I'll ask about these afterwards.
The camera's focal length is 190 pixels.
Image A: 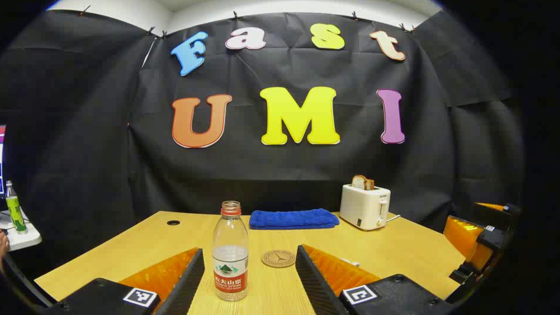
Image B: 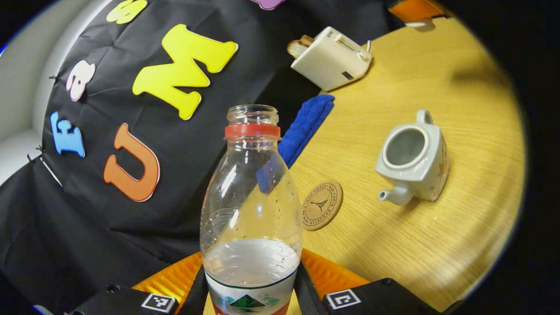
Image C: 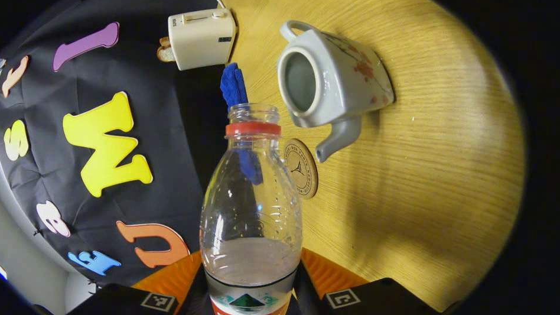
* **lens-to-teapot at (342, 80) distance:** 8 cm
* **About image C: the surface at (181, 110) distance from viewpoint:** 47 cm
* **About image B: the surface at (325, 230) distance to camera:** 26 cm
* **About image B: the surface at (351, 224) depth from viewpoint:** 23 cm
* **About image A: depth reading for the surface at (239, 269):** 23 cm
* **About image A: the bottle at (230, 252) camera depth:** 22 cm
